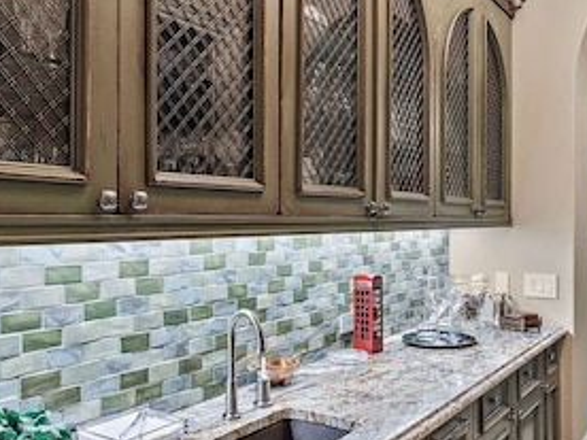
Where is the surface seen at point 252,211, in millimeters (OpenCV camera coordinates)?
(-88, -20, 1395)

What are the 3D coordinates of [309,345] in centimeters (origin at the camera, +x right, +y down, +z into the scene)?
(8, 48, 218)

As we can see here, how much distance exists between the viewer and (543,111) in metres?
2.92

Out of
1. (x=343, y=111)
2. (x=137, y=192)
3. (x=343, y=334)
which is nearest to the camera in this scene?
(x=137, y=192)

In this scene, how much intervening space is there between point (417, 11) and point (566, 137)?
4.09 ft

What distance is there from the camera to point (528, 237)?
2952mm

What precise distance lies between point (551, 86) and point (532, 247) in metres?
0.87

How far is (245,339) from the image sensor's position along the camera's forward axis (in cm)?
191

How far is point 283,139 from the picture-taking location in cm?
148

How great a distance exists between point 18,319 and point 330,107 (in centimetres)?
97

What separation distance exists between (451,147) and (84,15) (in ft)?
5.50

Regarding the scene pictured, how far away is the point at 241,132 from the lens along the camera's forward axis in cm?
140

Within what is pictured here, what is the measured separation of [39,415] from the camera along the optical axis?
1006mm

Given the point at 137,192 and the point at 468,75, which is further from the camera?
the point at 468,75

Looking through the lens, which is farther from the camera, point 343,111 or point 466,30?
point 466,30

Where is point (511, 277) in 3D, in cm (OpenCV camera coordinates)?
(121, 32, 301)

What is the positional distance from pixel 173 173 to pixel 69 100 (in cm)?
24

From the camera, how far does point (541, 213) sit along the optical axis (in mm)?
2913

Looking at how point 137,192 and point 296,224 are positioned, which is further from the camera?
point 296,224

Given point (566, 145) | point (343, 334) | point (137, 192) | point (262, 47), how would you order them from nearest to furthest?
point (137, 192)
point (262, 47)
point (343, 334)
point (566, 145)

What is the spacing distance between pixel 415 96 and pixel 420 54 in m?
0.17

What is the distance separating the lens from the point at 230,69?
1.37 meters

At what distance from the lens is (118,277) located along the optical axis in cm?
158
